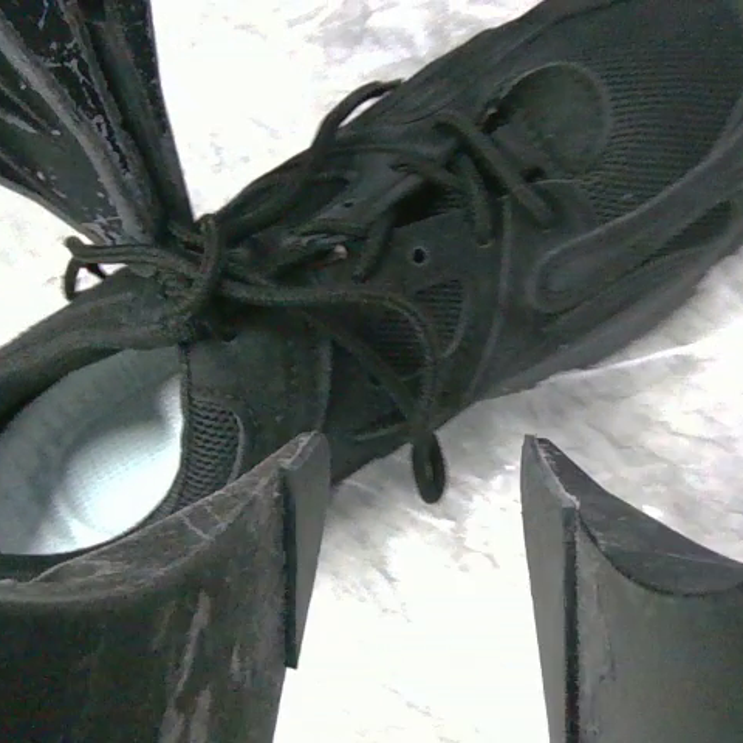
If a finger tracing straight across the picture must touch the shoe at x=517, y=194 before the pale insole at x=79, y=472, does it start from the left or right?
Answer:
right
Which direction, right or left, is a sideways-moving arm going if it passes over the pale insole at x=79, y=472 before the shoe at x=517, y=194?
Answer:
right
